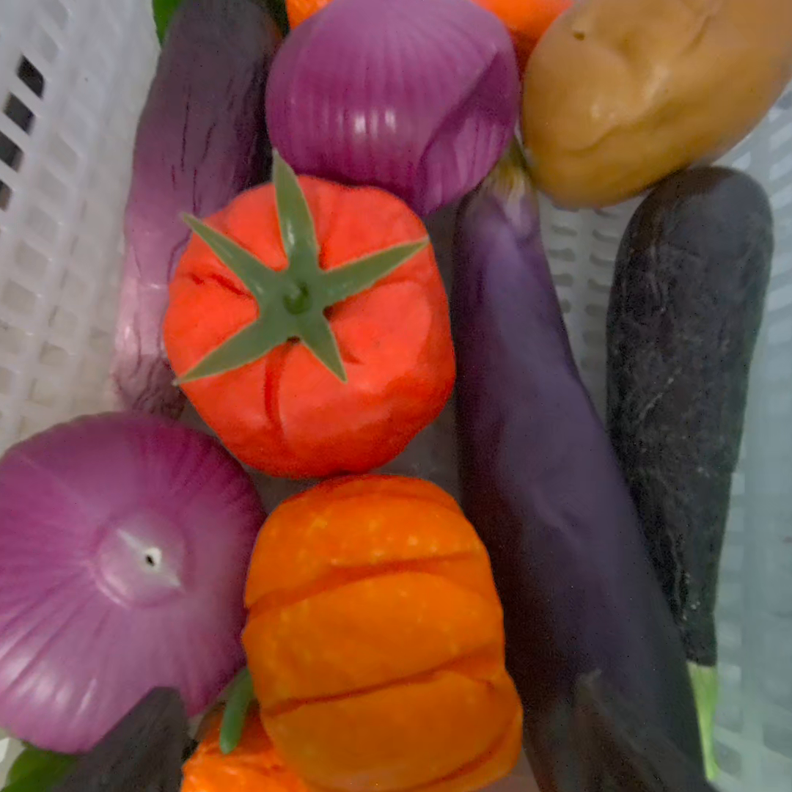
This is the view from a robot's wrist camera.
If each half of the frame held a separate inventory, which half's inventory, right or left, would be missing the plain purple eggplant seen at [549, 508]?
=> Left.
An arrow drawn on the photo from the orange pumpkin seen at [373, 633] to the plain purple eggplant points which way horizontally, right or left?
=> Right.
